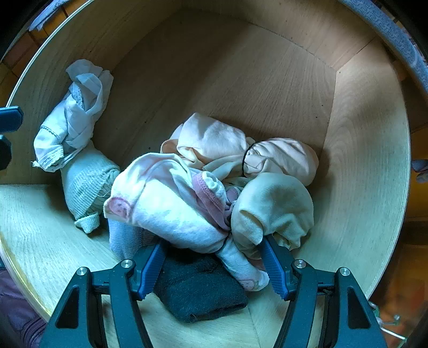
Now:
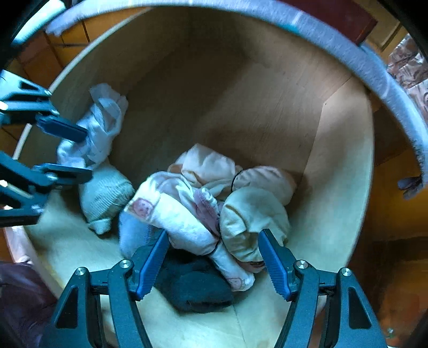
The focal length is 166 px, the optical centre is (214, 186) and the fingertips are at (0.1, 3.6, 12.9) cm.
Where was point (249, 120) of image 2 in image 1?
[256, 87]
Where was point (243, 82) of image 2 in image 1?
[245, 47]
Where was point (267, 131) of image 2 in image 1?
[279, 97]
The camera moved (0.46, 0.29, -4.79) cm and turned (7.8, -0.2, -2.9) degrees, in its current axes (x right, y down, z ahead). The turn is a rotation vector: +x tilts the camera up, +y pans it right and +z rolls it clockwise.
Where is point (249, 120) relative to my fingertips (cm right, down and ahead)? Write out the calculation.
In image 1: (256, 87)
Lens distortion: too large to triangulate
Depth ≈ 23.1 cm
Right of the camera ≈ 5.3 cm
Down from the camera ≈ -9.9 cm
Offset = (right, down, depth) − fingertips = (5.3, -9.9, 23.1) − (0.1, 3.6, 12.9) = (5.2, -13.5, 10.2) cm
Would closing now pinch that exact spot? no
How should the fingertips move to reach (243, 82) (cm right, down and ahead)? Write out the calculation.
In image 1: (245, 47)
Lens distortion: too large to triangulate
Depth ≈ 23.4 cm
Right of the camera ≈ 4.9 cm
Down from the camera ≈ -17.5 cm
Offset = (right, down, depth) − fingertips = (4.9, -17.5, 23.4) − (0.1, 3.6, 12.9) = (4.8, -21.1, 10.5) cm
Would closing now pinch that exact spot? no
